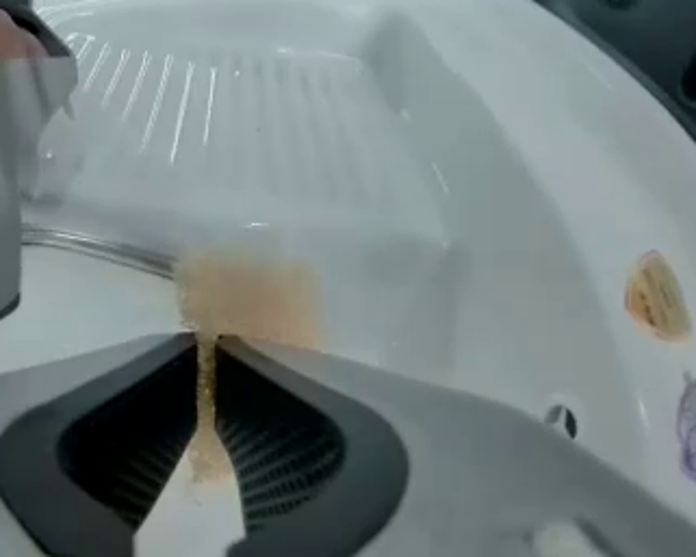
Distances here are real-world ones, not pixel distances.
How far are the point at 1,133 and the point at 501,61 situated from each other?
26.4 centimetres

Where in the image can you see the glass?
(74, 289)

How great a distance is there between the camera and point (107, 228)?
131 mm

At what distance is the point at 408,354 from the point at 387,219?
0.291ft

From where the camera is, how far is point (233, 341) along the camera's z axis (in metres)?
0.111

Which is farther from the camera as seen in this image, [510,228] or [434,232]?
[434,232]

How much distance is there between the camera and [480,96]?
17.3 cm

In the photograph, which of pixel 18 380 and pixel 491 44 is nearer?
pixel 18 380

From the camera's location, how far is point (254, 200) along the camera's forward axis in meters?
0.161

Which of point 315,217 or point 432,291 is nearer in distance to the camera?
point 315,217

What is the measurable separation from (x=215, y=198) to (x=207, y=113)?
2.89 inches

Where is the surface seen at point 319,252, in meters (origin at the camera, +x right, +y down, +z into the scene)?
(-0.014, -0.013, 0.178)

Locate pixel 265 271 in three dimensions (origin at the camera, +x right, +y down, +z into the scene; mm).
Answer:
(-33, -2, 133)

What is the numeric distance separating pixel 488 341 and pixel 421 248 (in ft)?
0.191

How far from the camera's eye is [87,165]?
0.130 metres

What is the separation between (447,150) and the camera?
0.198m

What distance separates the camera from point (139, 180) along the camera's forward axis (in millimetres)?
139

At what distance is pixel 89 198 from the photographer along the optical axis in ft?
0.405
